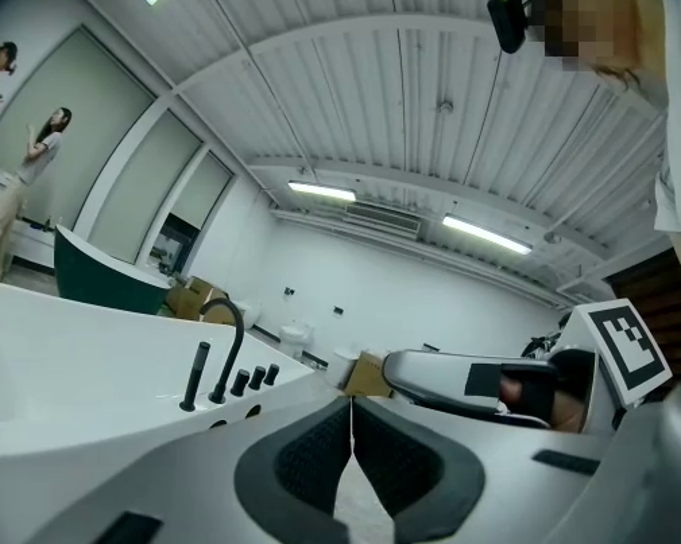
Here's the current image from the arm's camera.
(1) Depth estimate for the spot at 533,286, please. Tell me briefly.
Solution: Approximately 2.52 m.
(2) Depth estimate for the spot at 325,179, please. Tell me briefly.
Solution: Approximately 3.25 m.
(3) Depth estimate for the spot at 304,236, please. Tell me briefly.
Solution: Approximately 4.40 m.
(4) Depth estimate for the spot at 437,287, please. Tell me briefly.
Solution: Approximately 3.35 m.
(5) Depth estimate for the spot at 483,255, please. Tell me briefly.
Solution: Approximately 3.16 m.
